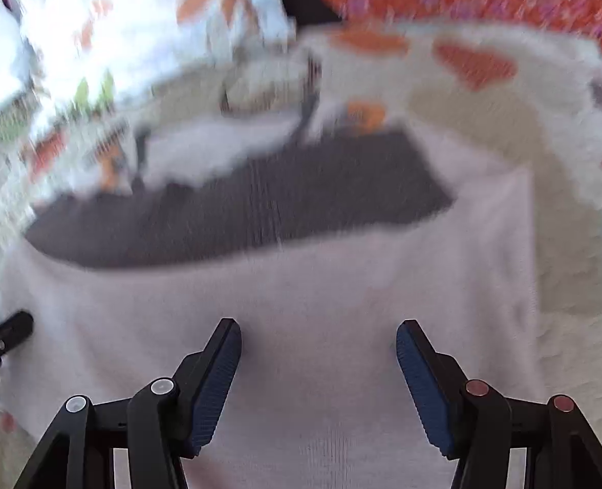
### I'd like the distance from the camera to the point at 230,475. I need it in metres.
approximately 0.111 m

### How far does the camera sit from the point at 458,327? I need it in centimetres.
approximately 12.1 cm

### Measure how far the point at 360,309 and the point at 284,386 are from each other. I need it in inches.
approximately 1.9 in

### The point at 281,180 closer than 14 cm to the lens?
no

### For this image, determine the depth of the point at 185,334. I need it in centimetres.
approximately 14.2 cm

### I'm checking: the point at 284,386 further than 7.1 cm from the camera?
yes

